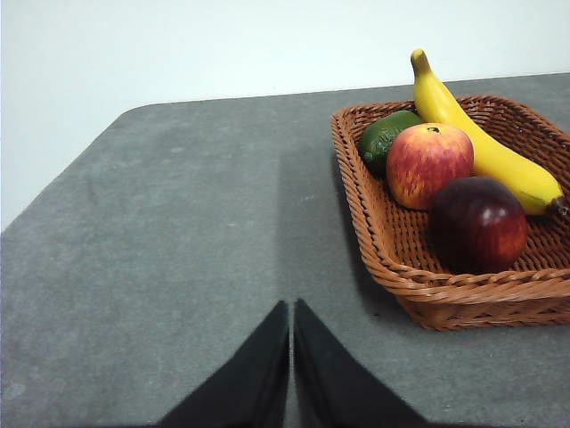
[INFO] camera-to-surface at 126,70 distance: 67.5 cm
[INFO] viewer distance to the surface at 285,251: 33.6 cm
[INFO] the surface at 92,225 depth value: 38.9 cm
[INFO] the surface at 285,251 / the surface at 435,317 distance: 13.5 cm
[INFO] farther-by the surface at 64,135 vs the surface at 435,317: 49.1 cm
